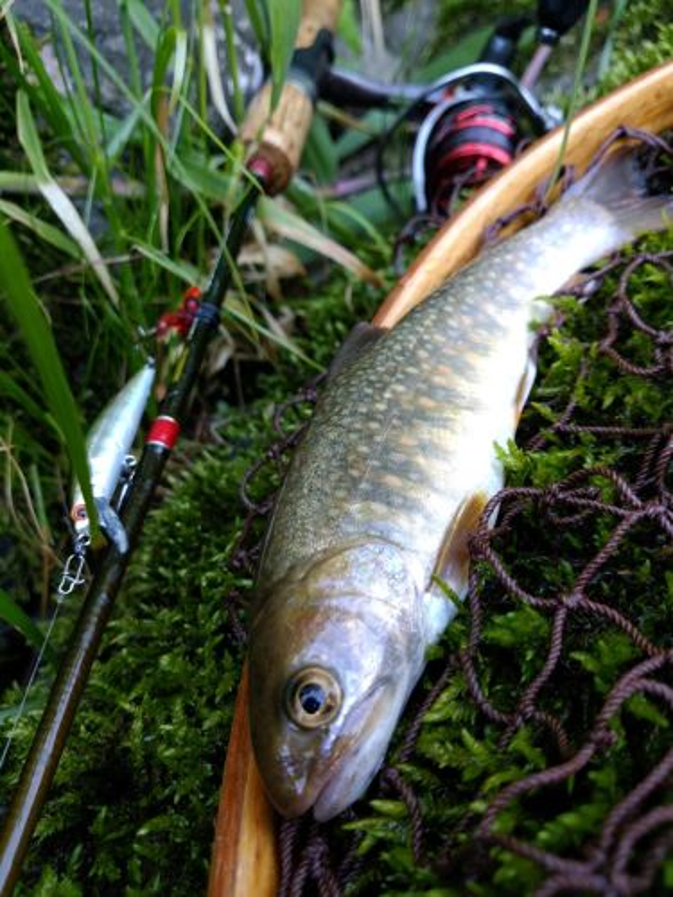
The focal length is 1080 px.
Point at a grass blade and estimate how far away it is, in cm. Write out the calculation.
Pixel: (58, 194)
Endpoints: (17, 94), (115, 304)
Apparent span = √((115 − 17)² + (304 − 94)²) = 232 px
Real span ≈ 6.3 cm
Distance = focal length × real span / apparent span = 1080 × 6.3 / 232 = 29.3 cm
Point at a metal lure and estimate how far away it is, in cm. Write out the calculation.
Pixel: (112, 456)
Endpoints: (85, 544), (148, 361)
Apparent span = √((148 − 85)² + (544 − 361)²) = 194 px
Real span ≈ 4.9 cm
Distance = focal length × real span / apparent span = 1080 × 4.9 / 194 = 27.3 cm
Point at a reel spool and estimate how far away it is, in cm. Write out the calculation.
Pixel: (467, 149)
Endpoints: (426, 207), (503, 103)
Apparent span = √((503 − 426)² + (207 − 103)²) = 129 px
Real span ≈ 4.3 cm
Distance = focal length × real span / apparent span = 1080 × 4.3 / 129 = 36.0 cm
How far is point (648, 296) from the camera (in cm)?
28.9
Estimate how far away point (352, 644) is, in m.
0.229
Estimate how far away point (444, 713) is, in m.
0.234
